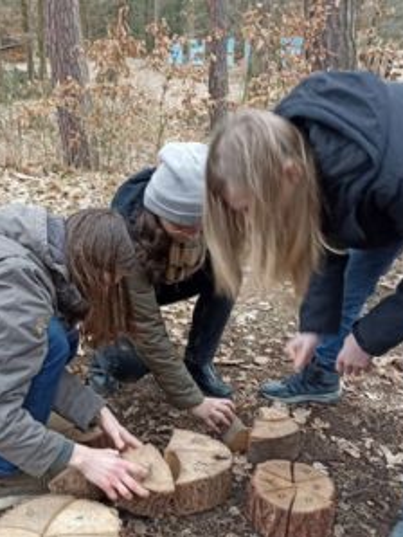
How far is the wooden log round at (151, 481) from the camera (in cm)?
228.1
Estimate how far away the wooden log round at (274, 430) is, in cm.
257.4
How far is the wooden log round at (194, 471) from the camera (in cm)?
235.5
